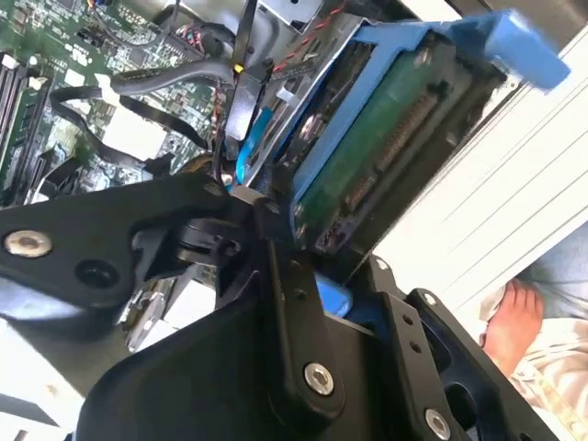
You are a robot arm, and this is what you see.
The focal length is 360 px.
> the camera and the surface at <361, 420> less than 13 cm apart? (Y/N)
Y.
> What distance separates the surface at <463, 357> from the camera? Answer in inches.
3.9
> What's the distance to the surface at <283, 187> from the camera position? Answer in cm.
14.1
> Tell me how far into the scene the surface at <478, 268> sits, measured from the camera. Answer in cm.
43.3
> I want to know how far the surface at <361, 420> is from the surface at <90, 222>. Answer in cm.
6.7
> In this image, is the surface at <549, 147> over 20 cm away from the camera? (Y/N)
Y.
